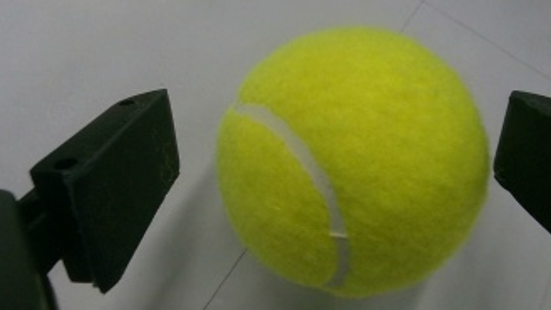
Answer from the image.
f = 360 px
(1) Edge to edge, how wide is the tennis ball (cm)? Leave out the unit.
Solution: 6
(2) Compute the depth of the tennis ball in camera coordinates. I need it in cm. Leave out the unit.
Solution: 6
